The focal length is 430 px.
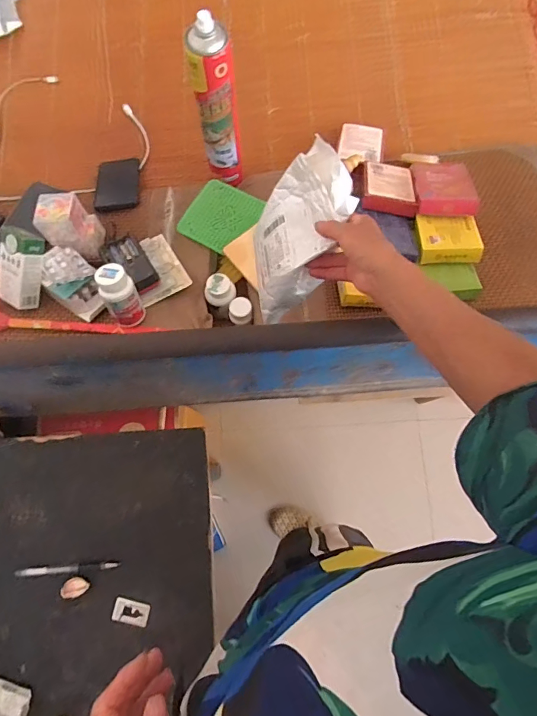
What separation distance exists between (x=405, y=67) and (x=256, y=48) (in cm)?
33.3

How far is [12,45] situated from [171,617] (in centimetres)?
117.3

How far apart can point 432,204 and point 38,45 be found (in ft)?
2.995

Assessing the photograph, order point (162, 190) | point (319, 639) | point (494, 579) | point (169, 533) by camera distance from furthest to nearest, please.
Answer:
point (162, 190)
point (169, 533)
point (319, 639)
point (494, 579)

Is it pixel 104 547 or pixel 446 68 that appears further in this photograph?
pixel 446 68

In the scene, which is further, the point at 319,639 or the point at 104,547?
the point at 104,547

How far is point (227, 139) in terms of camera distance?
750 millimetres

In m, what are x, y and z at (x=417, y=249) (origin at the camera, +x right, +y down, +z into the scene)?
(0.241, -0.176, 0.700)

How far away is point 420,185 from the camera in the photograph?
2.486 feet

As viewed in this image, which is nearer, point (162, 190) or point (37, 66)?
point (162, 190)

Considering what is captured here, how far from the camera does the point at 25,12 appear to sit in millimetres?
953

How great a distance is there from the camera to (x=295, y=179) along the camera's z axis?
53.5 centimetres

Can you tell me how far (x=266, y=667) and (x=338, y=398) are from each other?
59.0 centimetres

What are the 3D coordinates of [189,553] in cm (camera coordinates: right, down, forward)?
(-10.6, 26.2, 58.2)

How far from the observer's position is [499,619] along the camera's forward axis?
0.630 ft

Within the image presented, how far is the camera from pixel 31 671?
558 millimetres

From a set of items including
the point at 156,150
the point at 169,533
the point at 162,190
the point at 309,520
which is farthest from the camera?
the point at 309,520

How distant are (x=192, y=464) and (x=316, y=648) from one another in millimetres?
379

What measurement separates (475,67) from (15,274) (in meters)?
1.018

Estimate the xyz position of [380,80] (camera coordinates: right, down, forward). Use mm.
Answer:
(240, -597, 932)

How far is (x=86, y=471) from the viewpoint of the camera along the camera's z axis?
1.987 ft

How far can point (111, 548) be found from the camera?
591mm

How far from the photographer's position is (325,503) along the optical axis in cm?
129.7
